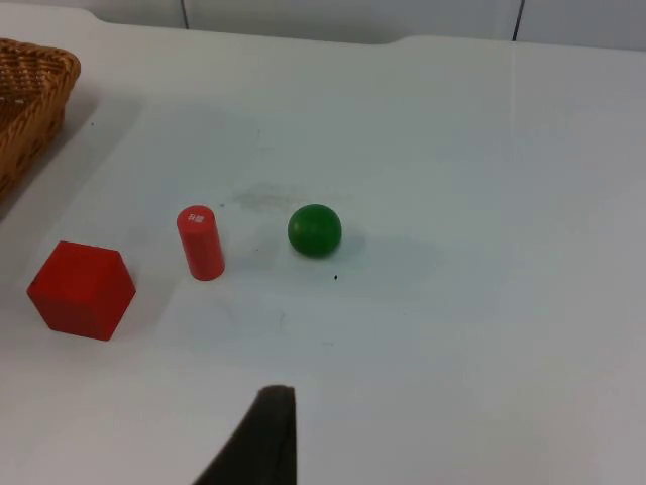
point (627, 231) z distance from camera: 52.3 cm
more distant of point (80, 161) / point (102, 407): Point (80, 161)
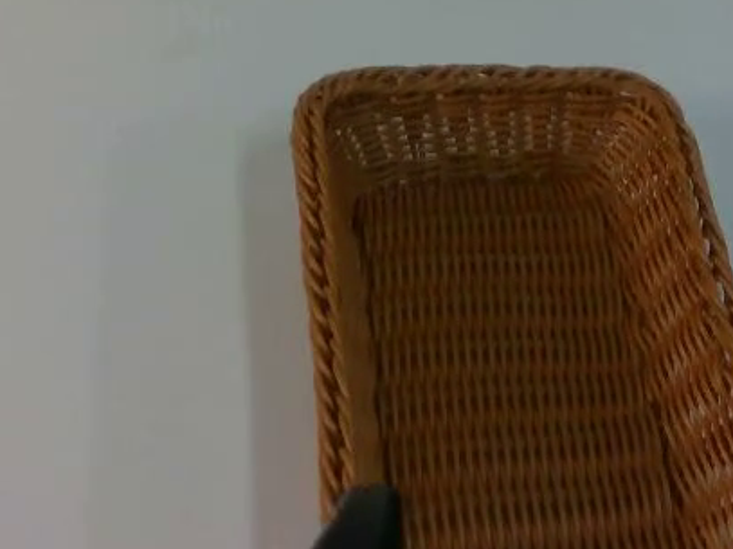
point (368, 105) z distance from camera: 52.1 cm
